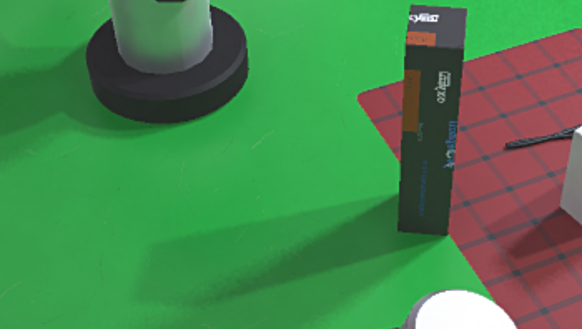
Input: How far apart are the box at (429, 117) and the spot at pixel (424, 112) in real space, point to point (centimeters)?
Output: 0.6
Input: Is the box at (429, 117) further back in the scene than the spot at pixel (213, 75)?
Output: No
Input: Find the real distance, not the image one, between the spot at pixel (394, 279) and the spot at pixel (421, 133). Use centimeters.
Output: 12.1
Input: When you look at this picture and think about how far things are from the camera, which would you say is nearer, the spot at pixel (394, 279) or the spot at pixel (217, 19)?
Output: spot at pixel (394, 279)
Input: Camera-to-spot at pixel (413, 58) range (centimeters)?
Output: 73.4
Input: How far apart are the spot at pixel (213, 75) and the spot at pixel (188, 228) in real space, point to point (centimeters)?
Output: 15.2
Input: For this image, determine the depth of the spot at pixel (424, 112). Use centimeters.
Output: 76.7
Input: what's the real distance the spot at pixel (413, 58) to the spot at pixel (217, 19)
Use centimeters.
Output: 32.1
